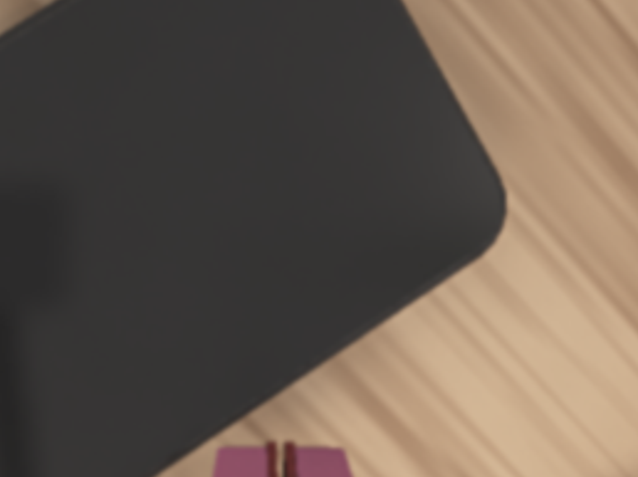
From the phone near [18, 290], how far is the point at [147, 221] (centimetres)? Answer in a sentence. The real-world distance between the phone near [18, 290] and the point at [147, 221] is approximately 2.2 centimetres.
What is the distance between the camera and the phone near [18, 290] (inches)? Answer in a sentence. The phone near [18, 290] has a depth from the camera of 6.2 inches.
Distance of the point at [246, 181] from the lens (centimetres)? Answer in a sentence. In this image, the depth of the point at [246, 181] is roughly 16.9 centimetres.
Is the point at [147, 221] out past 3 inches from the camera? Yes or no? Yes.
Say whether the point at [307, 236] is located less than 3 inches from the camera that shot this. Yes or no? No.
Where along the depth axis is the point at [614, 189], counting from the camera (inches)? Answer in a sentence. The depth of the point at [614, 189] is 7.7 inches.
